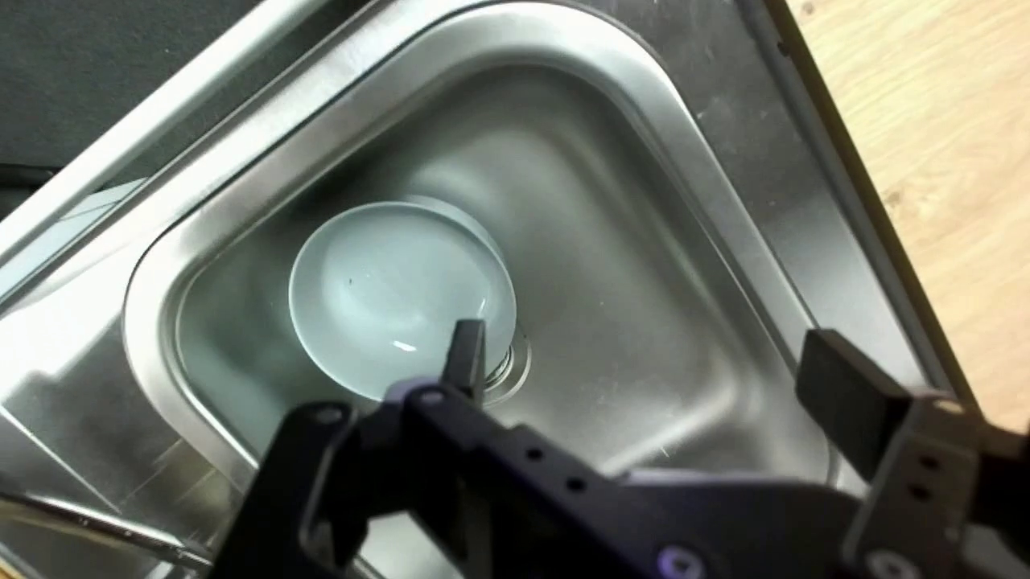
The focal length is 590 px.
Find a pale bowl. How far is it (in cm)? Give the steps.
Pixel: (394, 289)
Endpoints: (289, 312), (511, 284)
Apparent span = √((511 - 289)² + (312 - 284)²) = 224 px
True span ≈ 18.1 cm
Distance from the camera = focal length · true span / apparent span = 590 · 18.1 / 224 = 47.7 cm
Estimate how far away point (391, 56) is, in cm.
32.3
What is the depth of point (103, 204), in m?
0.346
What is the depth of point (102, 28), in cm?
116.1
